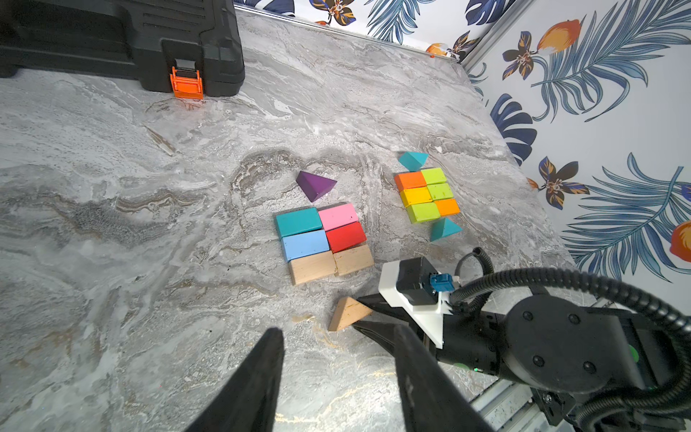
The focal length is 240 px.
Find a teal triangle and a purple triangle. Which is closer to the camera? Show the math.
Teal triangle: pixel (411, 159), depth: about 47.0 cm
Purple triangle: pixel (315, 185), depth: about 36.4 cm
Comparison: 36.4 < 47.0
Closer to the camera: purple triangle
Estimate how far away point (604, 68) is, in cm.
54.2
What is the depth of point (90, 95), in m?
0.302
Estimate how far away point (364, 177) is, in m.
0.427
